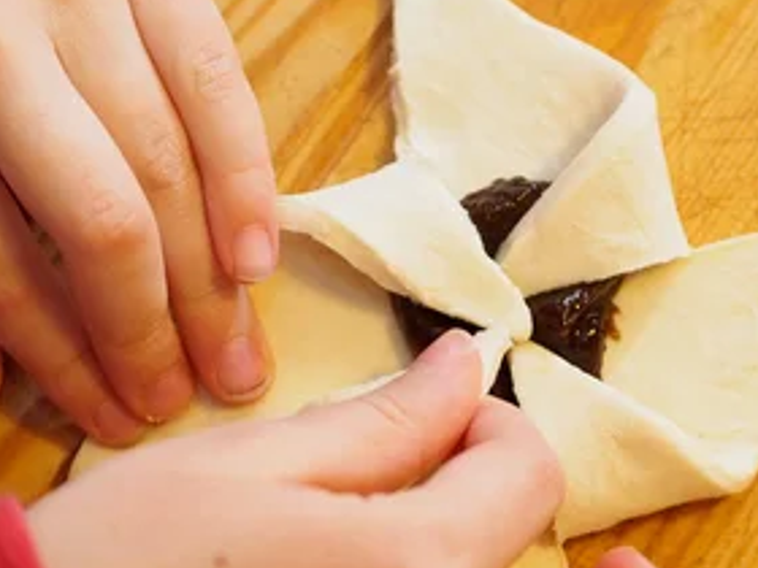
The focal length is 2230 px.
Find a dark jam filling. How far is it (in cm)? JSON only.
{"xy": [550, 312], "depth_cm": 33.2}
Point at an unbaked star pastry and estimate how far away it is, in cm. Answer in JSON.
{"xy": [548, 266], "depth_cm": 33.1}
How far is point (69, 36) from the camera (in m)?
0.316
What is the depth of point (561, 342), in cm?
33.3
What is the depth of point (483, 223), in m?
0.336
